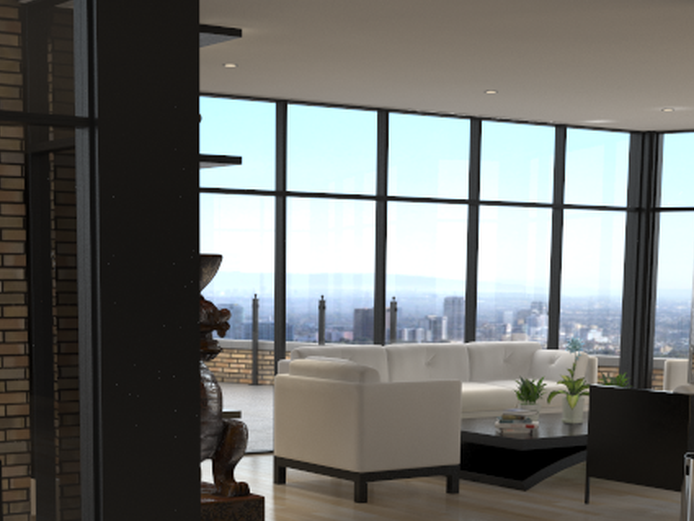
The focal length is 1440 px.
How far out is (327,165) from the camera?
11.8 m

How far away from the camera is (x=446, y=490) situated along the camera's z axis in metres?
9.36

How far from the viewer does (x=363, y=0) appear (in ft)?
24.3

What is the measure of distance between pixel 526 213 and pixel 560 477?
3.43m

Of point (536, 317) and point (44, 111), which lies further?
point (536, 317)

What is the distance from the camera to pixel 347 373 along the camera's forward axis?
9.11 metres

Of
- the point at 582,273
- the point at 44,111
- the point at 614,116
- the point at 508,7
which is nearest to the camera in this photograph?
the point at 44,111

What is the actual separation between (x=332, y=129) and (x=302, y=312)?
146cm

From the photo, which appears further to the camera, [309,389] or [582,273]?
[582,273]

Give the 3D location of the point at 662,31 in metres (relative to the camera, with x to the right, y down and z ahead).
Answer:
(1.72, -1.22, 8.28)

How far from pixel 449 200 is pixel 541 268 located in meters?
1.25

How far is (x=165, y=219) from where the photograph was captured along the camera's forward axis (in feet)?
20.7

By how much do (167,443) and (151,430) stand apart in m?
0.10

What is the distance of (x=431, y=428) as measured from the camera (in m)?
9.21

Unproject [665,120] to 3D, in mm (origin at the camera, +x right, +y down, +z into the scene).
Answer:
(2715, -1165, 12804)

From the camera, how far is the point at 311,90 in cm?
1092

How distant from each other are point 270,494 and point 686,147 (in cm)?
624

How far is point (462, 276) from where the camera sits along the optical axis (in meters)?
12.6

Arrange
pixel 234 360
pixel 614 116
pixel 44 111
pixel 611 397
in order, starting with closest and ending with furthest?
pixel 44 111 < pixel 611 397 < pixel 234 360 < pixel 614 116

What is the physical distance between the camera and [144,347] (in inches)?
245

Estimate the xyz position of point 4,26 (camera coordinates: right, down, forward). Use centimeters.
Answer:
(-138, -92, 600)

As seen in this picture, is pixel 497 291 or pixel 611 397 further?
pixel 497 291

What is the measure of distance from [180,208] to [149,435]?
0.99m
